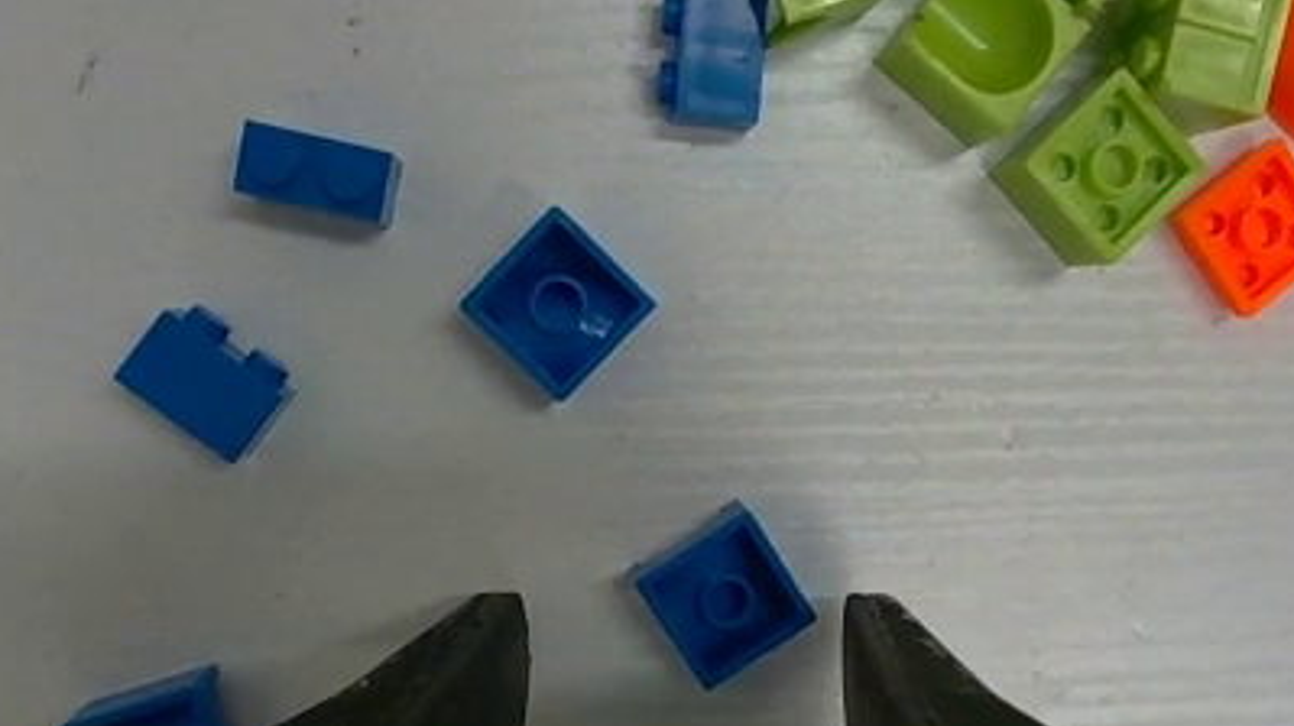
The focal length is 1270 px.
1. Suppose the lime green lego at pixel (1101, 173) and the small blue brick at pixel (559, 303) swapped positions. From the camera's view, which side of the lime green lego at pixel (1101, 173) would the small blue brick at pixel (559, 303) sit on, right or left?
right
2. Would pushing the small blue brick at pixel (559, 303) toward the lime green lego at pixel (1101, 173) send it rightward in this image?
yes
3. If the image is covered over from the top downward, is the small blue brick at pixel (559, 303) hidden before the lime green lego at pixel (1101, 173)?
no
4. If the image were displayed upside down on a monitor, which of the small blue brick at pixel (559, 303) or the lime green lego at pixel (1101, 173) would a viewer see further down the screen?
the lime green lego
